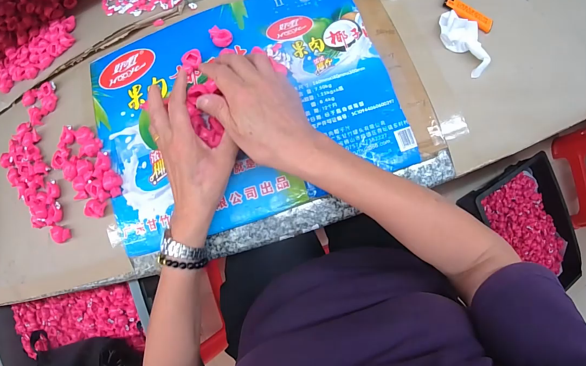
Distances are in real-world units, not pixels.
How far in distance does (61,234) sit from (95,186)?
9.1 cm

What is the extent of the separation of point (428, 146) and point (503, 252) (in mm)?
163

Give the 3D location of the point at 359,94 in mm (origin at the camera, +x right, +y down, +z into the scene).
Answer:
(83, -110, 400)

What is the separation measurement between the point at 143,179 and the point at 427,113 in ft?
1.228

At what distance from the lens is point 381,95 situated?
1.309 feet

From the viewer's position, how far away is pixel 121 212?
395 mm

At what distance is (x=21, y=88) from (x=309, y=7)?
48.4 centimetres

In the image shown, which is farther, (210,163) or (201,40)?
(201,40)

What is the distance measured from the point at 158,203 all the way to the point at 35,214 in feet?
0.643

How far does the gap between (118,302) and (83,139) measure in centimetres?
34.4

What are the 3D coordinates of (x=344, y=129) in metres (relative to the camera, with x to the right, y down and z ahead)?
(0.062, -0.064, 0.396)

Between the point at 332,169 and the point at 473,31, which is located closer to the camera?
the point at 332,169

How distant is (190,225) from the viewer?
1.084 ft

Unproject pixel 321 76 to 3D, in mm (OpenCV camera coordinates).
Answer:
(37, -133, 403)

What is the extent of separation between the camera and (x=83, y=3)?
42.2 centimetres

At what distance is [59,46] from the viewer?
0.395 m

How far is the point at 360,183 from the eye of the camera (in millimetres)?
308

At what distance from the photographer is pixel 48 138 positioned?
40.9 centimetres

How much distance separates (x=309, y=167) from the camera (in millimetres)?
310

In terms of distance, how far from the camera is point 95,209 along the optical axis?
0.376m

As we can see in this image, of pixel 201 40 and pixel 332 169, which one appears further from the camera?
pixel 201 40
